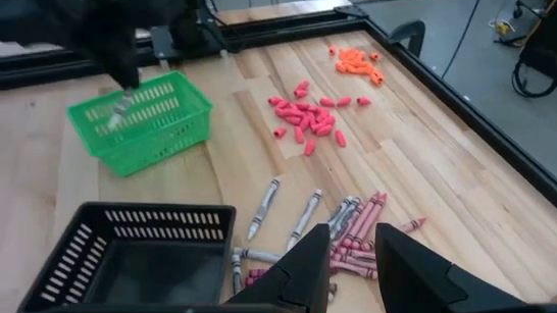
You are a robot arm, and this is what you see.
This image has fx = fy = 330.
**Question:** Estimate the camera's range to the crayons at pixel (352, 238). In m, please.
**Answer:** 0.374 m

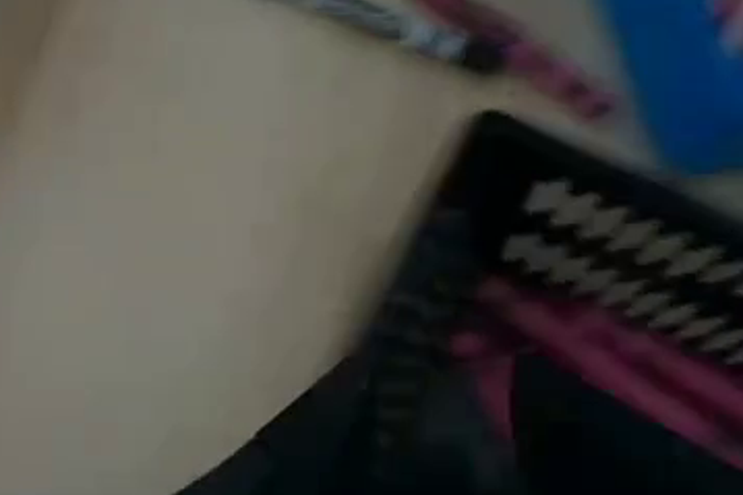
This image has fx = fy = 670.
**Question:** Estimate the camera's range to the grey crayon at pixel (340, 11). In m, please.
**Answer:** 0.213 m

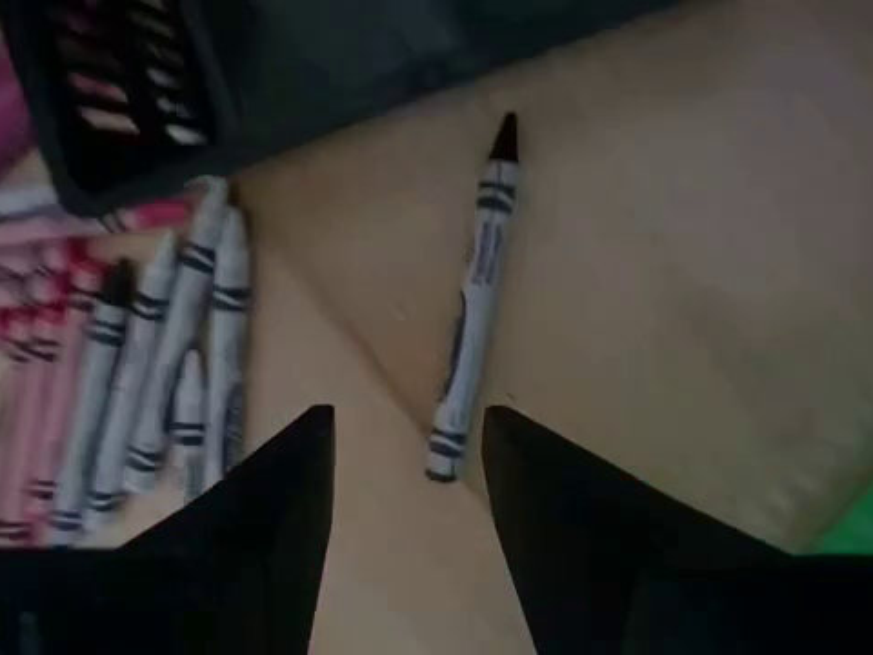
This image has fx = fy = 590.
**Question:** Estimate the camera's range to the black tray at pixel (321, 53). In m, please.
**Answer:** 0.148 m

